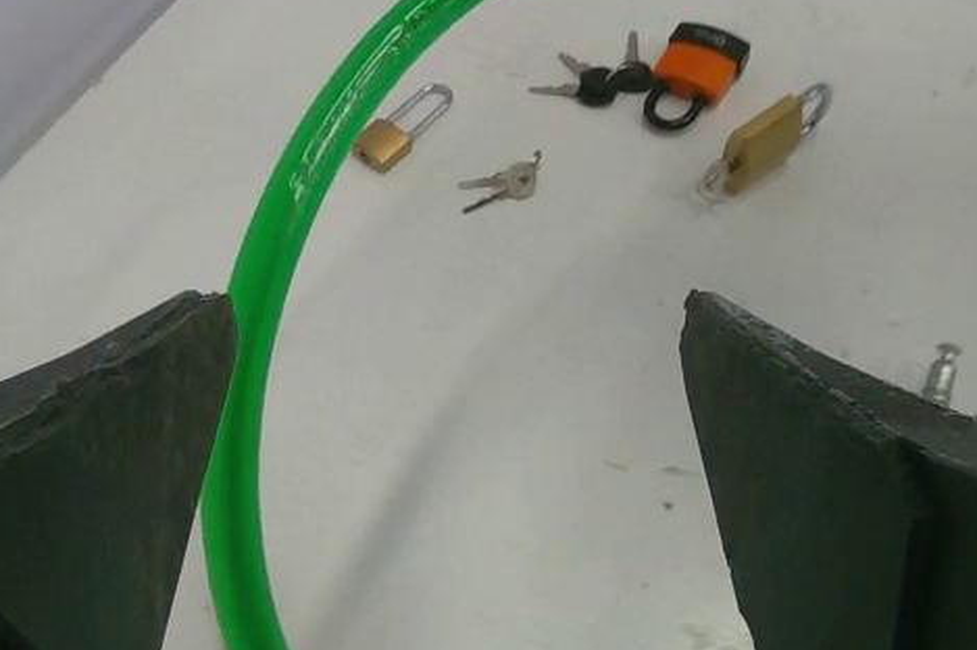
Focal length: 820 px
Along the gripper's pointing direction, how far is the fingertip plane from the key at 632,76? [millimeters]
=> 301mm
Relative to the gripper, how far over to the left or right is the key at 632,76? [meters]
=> 0.106m to the right
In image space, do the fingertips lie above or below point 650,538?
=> above
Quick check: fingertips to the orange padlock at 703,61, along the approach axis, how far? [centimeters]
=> 29.3cm
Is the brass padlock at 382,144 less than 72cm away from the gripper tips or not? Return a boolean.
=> true
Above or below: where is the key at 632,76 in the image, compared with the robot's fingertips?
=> above
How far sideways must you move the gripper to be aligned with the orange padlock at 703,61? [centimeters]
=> 14.3cm to the right
